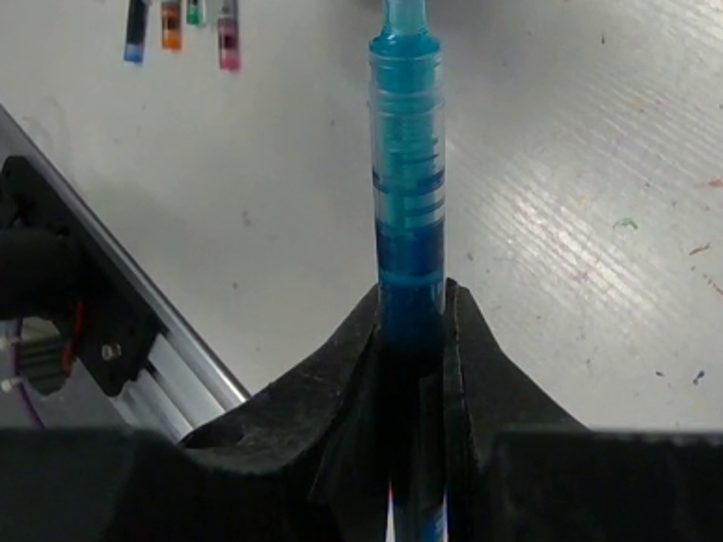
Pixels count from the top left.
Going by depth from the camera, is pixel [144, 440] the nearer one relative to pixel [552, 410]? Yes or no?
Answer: Yes
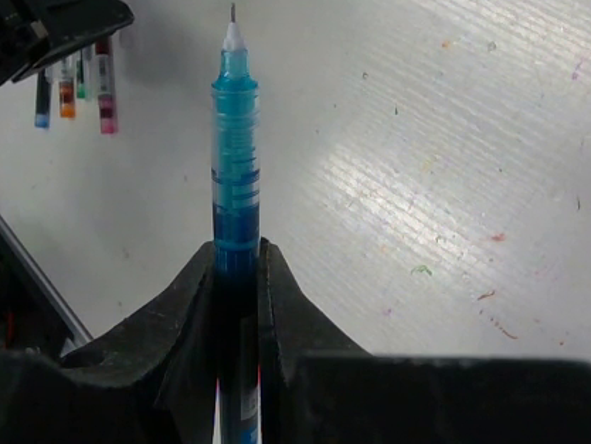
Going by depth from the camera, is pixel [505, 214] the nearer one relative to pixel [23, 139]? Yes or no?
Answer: Yes
